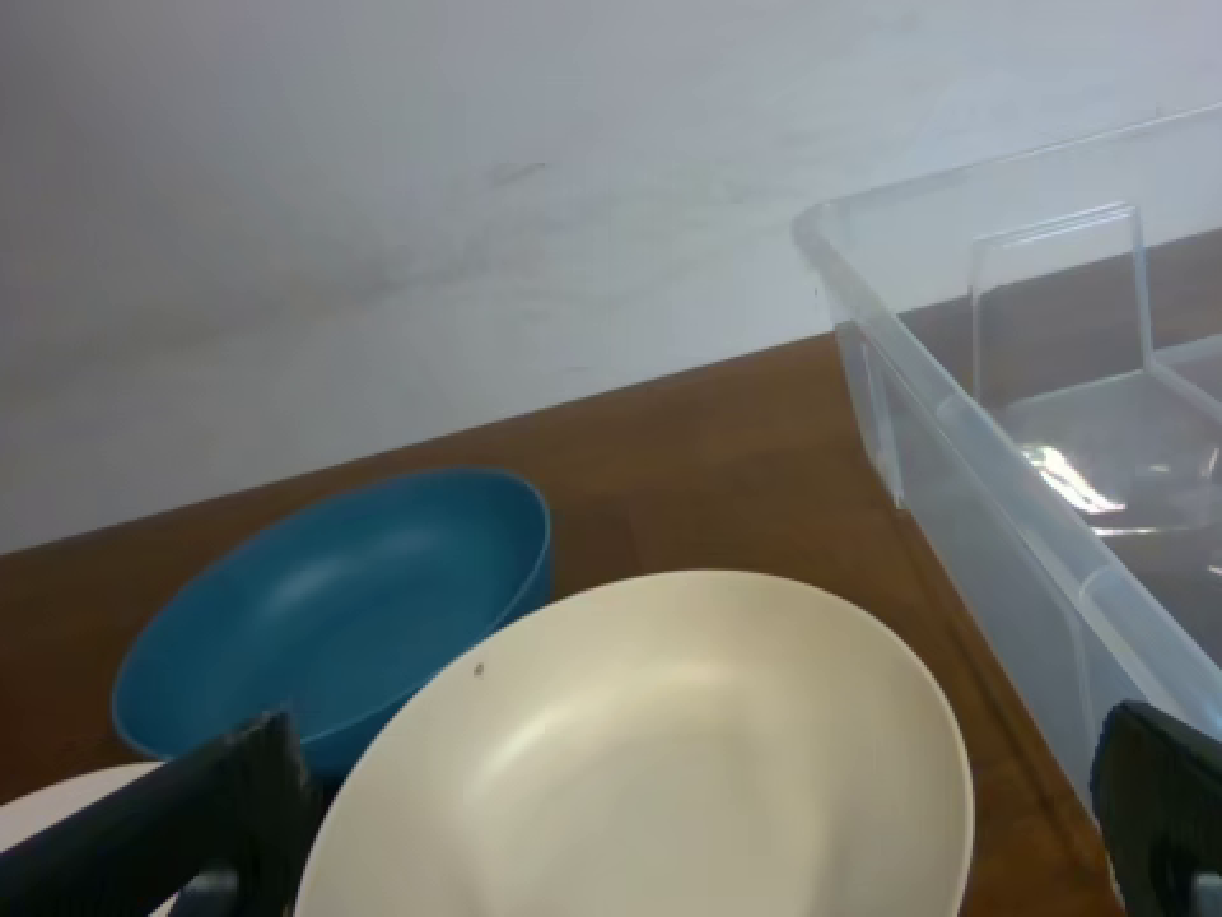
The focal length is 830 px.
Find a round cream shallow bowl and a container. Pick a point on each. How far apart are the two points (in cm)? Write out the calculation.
Round cream shallow bowl: at (683, 755), depth ≈ 31.3 cm
Container: at (1179, 309), depth ≈ 46.5 cm
Offset across the image ≈ 33.9 cm
Depth offset = 46.5 - 31.3 = 15.2 cm
Total distance = √(offset across the image² + depth offset²) = √(33.9² + 15.2²) = 37.2 cm
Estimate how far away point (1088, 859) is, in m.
0.25
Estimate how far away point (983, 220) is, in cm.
42.7
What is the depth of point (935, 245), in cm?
42.9
